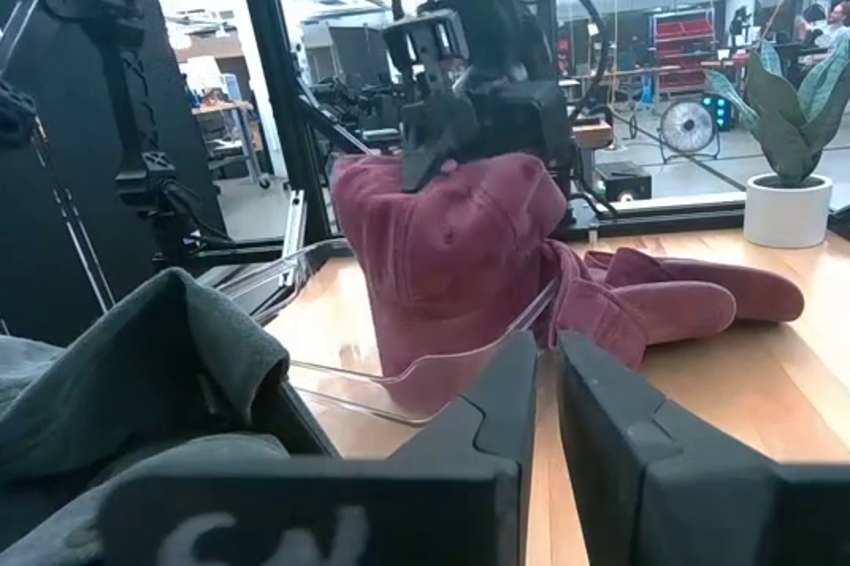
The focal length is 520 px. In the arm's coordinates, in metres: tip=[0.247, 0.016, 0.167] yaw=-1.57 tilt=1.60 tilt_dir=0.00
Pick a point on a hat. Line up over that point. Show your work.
Hat: pixel (447, 265)
Going straight down, the gripper lands: below the picture
Error right in the picture ≈ -0.042 m
Error up in the picture ≈ 0.205 m
Picture right, in the arm's axes = (cos(yaw), sin(yaw)) = (cos(-1.57), sin(-1.57)) = (0.001, -1.000)
Picture up, in the arm's axes = (-sin(yaw), cos(yaw)) = (1.000, 0.001)
Move = error right · picture right + error up · picture up = -0.042 · (0.001, -1.000) + 0.205 · (1.000, 0.001) = (0.205, 0.042) m
New position = tip + move = (0.247, 0.016) + (0.205, 0.042) = (0.452, 0.058) m
Length of the move = √(0.205² + 0.042²) = 0.209 m
Lined up before moving (within 0.02 m)? 0.209 ≥ 0.02, so no
